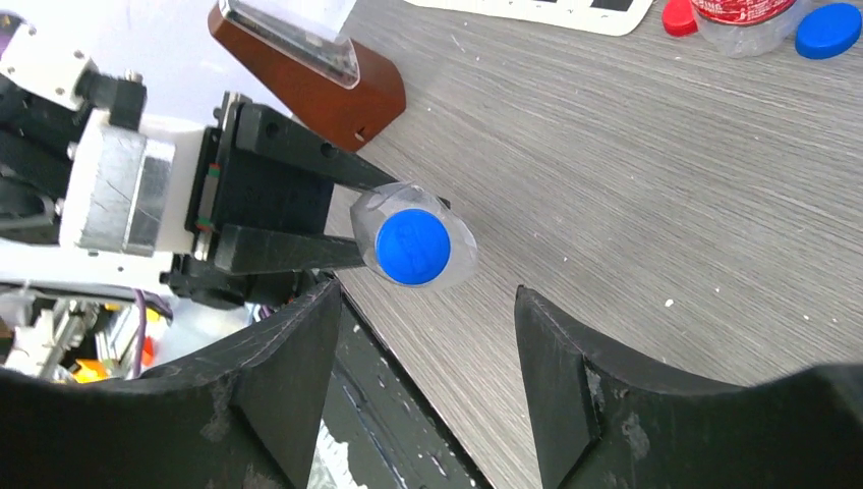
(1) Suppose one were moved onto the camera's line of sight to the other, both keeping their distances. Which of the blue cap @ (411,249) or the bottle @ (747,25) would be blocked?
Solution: the bottle
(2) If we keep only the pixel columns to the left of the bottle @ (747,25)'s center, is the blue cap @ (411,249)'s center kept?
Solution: yes
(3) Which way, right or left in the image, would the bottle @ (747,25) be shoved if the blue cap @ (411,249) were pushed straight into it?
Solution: right
